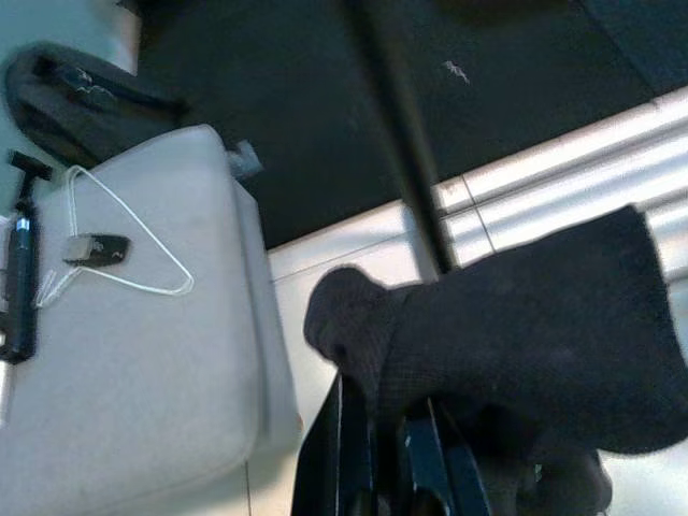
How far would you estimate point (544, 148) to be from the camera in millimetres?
867

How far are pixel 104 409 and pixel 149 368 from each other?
0.264 ft

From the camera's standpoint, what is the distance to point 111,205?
0.721m

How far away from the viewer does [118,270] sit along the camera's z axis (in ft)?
2.139

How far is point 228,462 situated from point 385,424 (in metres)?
0.500

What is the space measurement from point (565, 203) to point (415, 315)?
33.11 inches

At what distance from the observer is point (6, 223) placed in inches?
32.08

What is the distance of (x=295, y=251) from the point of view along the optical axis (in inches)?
39.74

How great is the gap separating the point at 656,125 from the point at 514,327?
94.7 cm

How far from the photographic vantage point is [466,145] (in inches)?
36.42

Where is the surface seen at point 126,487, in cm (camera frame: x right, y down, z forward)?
(-26.9, 27.6, 52.8)

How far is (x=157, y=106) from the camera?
114.6 cm

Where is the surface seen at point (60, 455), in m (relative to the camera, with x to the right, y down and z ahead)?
(-0.373, 0.252, 0.563)

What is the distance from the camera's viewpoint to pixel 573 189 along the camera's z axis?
818 millimetres

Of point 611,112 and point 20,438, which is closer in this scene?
point 20,438

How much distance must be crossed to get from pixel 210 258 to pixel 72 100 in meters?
0.673

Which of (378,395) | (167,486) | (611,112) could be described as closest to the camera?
(378,395)

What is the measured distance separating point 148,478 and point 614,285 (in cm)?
58.8

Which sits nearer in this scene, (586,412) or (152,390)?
(586,412)

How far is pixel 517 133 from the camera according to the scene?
2.924 feet

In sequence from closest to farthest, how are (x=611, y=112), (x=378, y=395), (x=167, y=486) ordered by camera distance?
(x=378, y=395) < (x=167, y=486) < (x=611, y=112)

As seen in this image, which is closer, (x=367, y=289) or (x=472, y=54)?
(x=367, y=289)

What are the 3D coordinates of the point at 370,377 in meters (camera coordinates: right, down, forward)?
(0.004, 0.021, 0.077)
